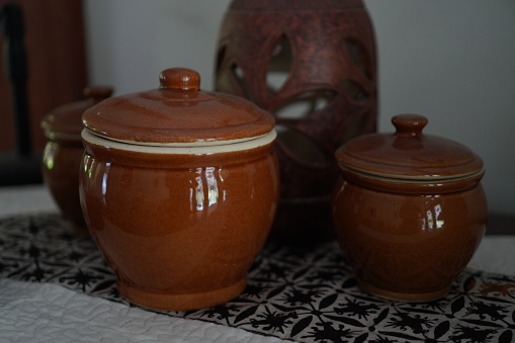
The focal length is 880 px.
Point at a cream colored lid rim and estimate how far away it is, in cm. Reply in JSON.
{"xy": [182, 147], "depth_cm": 65.8}
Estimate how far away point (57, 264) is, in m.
0.799
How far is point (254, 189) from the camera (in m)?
0.694
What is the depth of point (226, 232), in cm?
68.7
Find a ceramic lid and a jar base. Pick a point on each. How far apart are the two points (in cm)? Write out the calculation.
Ceramic lid: at (178, 114), depth ≈ 66.9 cm
Jar base: at (181, 296), depth ≈ 71.0 cm
Offset across the image ≈ 14.4 cm
Depth offset = 71.0 - 66.9 = 4.1 cm
Distance = √(offset across the image² + depth offset²) = √(14.4² + 4.1²) = 15.0 cm
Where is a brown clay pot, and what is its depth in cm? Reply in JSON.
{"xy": [178, 190], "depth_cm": 66.6}
